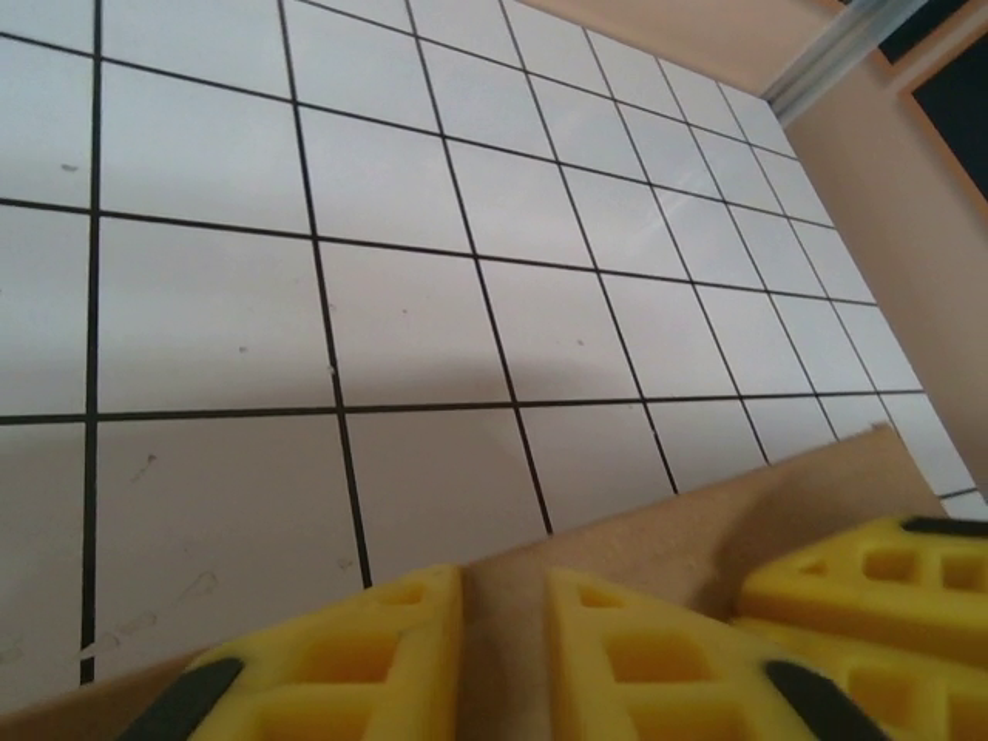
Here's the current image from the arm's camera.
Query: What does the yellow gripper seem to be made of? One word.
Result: Plastic
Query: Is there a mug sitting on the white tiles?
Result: No, there's no mug on the tiles.
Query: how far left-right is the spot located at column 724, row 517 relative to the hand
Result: 54 mm to the right
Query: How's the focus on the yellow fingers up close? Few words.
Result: Soft, slightly blurry
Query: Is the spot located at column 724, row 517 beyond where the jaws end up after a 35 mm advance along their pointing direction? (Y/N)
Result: Y
